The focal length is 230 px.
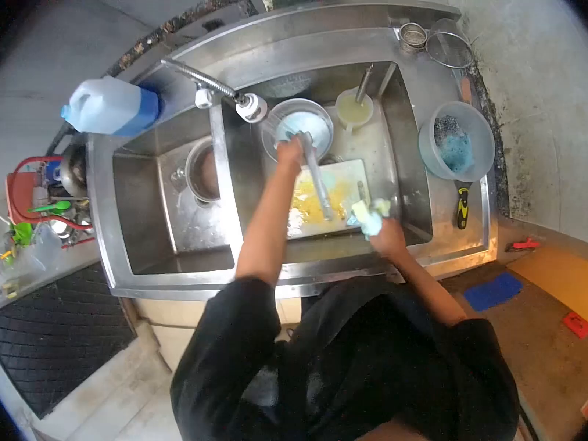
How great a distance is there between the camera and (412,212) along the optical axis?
767 mm

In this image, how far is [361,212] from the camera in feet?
1.52

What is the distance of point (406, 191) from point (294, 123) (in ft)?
1.58

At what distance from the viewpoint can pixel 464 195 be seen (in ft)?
1.50

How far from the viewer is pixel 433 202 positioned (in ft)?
1.62

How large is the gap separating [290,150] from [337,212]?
445 mm

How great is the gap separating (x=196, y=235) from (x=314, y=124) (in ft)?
2.30

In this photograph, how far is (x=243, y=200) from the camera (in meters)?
0.66

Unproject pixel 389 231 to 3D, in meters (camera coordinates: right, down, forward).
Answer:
(0.201, 0.021, 0.446)

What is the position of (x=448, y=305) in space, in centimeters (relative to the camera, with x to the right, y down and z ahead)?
(29.0, 15.7, 32.8)

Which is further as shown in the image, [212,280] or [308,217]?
[308,217]

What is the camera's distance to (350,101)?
0.62 metres

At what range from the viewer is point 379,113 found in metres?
0.74

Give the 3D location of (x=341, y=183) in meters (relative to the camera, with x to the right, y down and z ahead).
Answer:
(0.177, -0.138, 0.817)

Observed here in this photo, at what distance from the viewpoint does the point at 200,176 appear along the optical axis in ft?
2.83

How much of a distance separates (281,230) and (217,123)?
376 millimetres

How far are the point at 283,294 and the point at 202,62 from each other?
0.72 m

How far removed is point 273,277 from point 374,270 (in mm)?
244

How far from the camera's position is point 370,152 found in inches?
31.20
